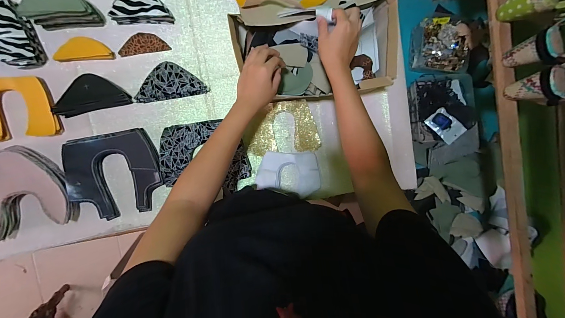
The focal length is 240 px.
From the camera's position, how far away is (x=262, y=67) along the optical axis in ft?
1.408

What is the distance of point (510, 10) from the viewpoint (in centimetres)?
49.7

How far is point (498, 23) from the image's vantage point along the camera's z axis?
1.740 ft

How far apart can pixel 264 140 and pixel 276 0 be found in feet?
0.972

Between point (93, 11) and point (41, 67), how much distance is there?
0.172 m

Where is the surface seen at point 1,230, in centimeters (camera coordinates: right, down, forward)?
(-58.3, 14.9, 49.4)

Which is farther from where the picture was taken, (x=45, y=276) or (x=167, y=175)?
(x=45, y=276)

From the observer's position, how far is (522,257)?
1.876 feet

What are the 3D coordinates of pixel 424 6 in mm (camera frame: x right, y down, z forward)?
(456, -491, 766)

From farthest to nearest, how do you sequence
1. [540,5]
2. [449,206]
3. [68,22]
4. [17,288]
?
[17,288] → [449,206] → [68,22] → [540,5]

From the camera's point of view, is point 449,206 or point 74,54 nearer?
point 74,54

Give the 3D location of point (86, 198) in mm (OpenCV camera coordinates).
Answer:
(-428, 87, 521)

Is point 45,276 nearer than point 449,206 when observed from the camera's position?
No

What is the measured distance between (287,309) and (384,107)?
0.569 metres

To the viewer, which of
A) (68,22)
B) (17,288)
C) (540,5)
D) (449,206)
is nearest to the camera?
(540,5)

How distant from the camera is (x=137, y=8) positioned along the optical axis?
50.0cm

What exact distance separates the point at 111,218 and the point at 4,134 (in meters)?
0.277

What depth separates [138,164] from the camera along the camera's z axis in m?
0.535

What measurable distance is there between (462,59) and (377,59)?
1.232 feet

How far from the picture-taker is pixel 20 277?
1.221 metres

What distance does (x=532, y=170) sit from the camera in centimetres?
79.2

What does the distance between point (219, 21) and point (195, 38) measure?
68 mm

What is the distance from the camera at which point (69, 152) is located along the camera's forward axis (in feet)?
1.660
